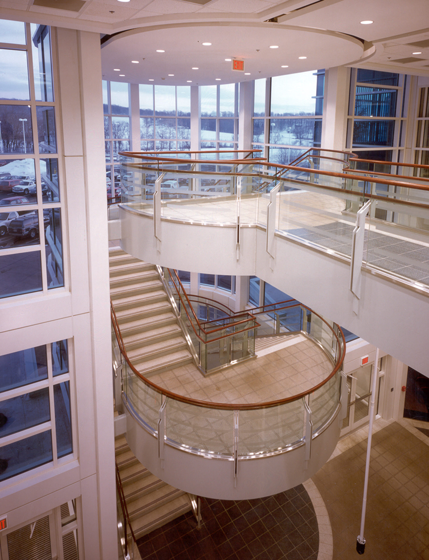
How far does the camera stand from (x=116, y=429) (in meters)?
8.21

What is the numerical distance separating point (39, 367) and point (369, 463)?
30.1 ft

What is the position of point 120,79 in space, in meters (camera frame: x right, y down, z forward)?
(-3.14, -6.68, 14.67)

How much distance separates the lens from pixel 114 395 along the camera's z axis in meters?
8.86

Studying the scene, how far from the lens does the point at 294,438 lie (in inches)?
278

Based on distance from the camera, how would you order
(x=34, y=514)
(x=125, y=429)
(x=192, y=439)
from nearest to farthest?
(x=34, y=514), (x=192, y=439), (x=125, y=429)

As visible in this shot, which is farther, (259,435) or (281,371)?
(281,371)

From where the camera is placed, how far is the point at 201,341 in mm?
9094

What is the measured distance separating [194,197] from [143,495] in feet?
20.3

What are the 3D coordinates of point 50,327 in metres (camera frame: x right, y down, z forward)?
(-2.06, 0.59, 5.53)

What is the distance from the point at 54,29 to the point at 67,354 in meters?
3.89

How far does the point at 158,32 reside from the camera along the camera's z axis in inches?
285

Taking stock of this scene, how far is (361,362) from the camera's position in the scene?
501 inches

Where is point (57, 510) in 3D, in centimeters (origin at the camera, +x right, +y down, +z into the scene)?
(-225, 331, 632)

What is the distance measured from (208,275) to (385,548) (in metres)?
14.5

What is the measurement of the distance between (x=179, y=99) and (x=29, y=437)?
16375 millimetres

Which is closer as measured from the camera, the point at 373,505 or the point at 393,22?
the point at 393,22

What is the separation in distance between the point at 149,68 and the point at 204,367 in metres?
8.00

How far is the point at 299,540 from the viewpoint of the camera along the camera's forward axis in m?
8.91

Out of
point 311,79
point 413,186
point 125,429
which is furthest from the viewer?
point 311,79

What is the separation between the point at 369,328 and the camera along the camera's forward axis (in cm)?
545

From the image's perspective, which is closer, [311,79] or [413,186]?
[413,186]

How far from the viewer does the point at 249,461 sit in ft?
22.5
